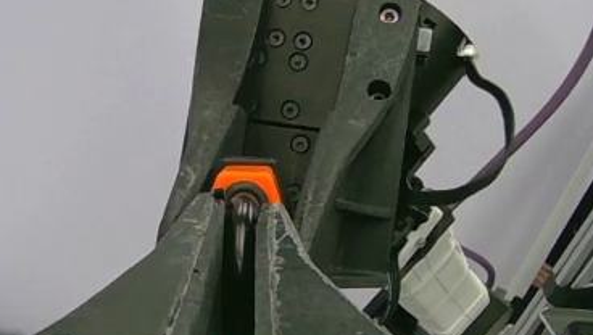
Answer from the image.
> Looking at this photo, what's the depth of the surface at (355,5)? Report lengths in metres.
0.241 m.
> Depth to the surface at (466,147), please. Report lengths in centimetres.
83.5 cm.
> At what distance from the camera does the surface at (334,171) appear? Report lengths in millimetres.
193 mm.
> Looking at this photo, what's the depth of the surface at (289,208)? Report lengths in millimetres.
230 mm.
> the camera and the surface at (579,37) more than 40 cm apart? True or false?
True.
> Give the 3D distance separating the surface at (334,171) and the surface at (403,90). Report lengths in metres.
0.046 m.
